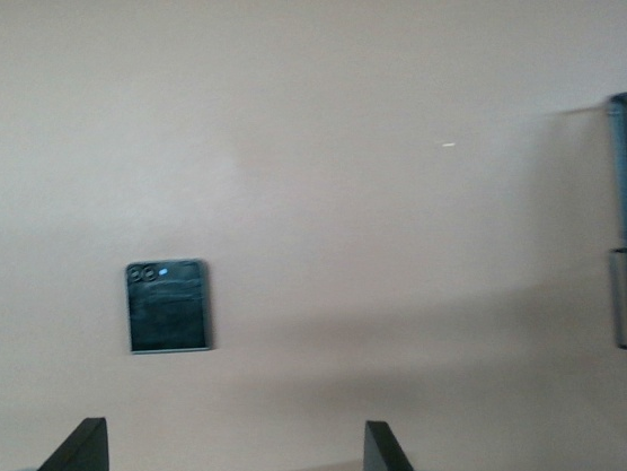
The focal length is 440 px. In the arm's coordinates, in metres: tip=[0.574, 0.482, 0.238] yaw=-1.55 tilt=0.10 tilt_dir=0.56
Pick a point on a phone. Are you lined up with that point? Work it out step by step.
Phone: pixel (169, 319)
Going straight down, the gripper lands at: (268, 330)
Offset right in the picture: about -0.092 m
Offset up in the picture: about 0.011 m
Picture right, in the arm's axes = (cos(yaw), sin(yaw)) = (cos(-1.55), sin(-1.55)) = (0.021, -1.000)
Picture up, in the arm's axes = (-sin(yaw), cos(yaw)) = (1.000, 0.021)
Move = offset right * picture right + offset up * picture up = -0.092 * (0.021, -1.000) + 0.011 * (1.000, 0.021) = (0.009, 0.092) m
Target = tip + move = (0.574, 0.482) + (0.009, 0.092) = (0.583, 0.574) m
Length of the move = sqrt(0.009^2 + 0.092^2) = 0.092 m
Lined up (within 0.02 m)? 0.092 >= 0.02, so no
